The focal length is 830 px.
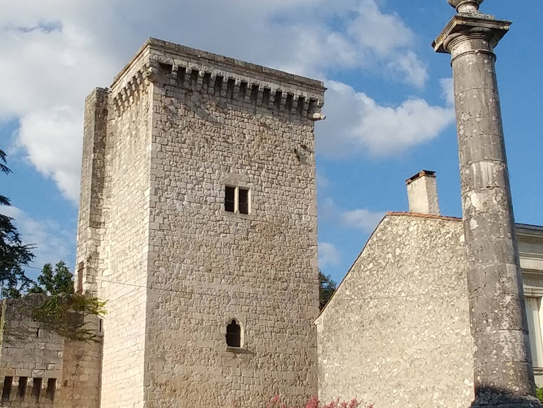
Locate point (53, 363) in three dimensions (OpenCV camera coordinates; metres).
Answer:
(-5.51, 4.03, 20.66)

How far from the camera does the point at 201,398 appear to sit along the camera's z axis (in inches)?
773

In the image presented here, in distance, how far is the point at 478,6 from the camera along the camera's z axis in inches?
427

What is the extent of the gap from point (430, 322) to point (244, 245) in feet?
19.3

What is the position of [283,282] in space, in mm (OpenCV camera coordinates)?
(303, 2086, 21885)

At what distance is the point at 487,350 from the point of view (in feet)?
30.8

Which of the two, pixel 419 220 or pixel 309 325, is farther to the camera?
pixel 309 325

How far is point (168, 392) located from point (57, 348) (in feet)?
11.5

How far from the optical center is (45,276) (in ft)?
79.0

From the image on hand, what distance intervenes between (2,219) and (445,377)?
16.4 m

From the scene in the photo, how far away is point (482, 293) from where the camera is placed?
969 centimetres

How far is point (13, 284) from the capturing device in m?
27.1

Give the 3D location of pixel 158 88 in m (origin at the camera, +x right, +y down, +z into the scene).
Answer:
(-2.95, -2.98, 21.44)

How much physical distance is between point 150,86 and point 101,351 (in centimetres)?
704

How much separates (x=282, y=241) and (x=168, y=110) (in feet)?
15.1

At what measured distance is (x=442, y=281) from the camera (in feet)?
57.1

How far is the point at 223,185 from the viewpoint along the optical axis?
2181 centimetres

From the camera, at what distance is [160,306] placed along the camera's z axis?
64.8 ft

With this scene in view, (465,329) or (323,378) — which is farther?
(323,378)

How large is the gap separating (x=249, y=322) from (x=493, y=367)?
12179 millimetres
